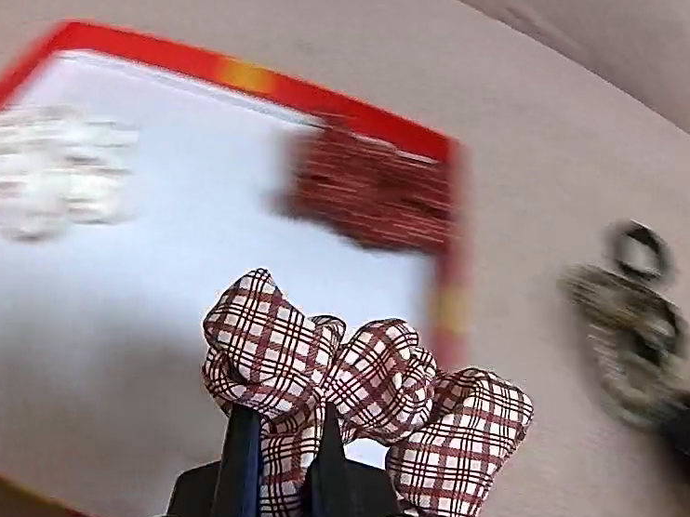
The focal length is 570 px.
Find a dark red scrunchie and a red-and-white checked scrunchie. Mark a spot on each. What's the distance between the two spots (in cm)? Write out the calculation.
Dark red scrunchie: at (378, 191), depth ≈ 28.9 cm
Red-and-white checked scrunchie: at (368, 372), depth ≈ 11.8 cm
Difference across the image ≈ 7.0 cm
Depth difference = 28.9 − 11.8 = 17.1 cm
Total distance = √(difference across the image² + depth difference²) = √(7.0² + 17.1²) = 18.5 cm
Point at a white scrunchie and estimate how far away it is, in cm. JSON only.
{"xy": [52, 181], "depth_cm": 23.4}
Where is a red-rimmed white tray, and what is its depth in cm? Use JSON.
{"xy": [196, 293], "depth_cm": 26.1}
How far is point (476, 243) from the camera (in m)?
0.335
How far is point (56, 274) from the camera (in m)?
0.250
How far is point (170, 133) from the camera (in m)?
0.318
